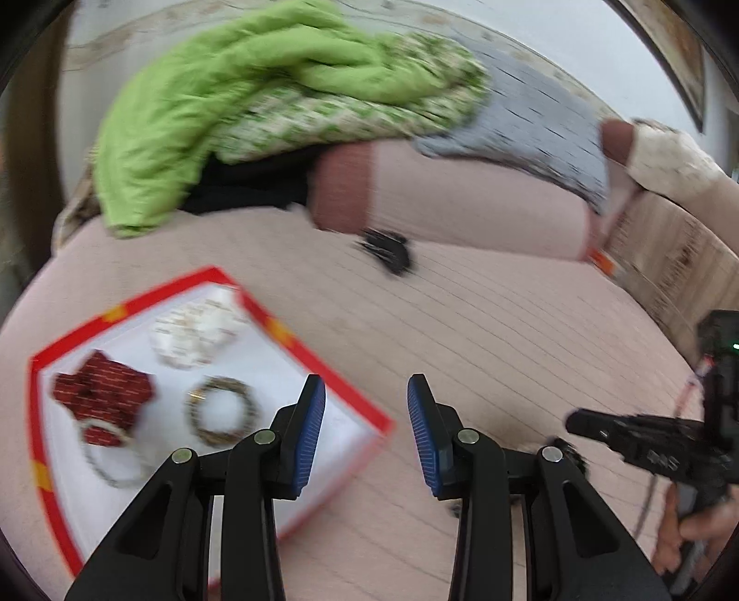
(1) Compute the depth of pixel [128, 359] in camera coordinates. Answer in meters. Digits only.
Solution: 0.195
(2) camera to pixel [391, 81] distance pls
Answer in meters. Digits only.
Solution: 0.391
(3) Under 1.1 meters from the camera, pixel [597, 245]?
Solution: yes
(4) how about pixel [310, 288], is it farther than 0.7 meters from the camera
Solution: no
